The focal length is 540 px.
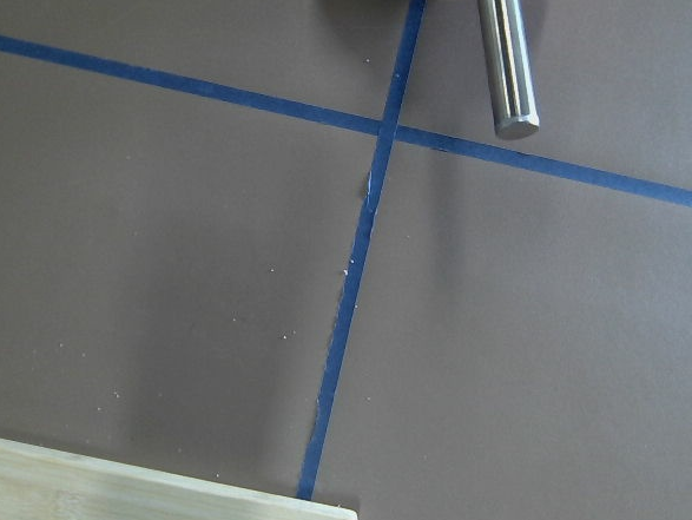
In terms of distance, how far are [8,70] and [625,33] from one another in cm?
40.4

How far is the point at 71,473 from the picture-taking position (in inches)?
13.06

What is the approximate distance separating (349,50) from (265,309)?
0.580 ft

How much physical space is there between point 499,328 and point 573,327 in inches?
1.88

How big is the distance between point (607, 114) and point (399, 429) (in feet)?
0.801

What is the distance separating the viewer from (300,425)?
1.135 ft

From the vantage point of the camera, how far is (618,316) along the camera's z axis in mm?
348

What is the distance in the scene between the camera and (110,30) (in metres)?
0.355

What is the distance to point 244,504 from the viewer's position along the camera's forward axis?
1.089 ft

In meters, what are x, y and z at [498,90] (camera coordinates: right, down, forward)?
(0.068, -0.076, 0.241)

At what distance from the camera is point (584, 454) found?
345 mm

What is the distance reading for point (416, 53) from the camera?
35.4cm

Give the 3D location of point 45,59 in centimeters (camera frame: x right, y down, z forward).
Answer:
(-19.5, -13.0, 35.5)

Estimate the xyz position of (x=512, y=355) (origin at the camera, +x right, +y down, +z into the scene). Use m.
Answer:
(0.106, 0.061, 0.347)

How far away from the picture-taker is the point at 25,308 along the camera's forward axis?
0.350m

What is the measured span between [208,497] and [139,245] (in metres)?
0.161

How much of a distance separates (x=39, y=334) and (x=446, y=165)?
0.923ft

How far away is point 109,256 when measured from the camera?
351 millimetres
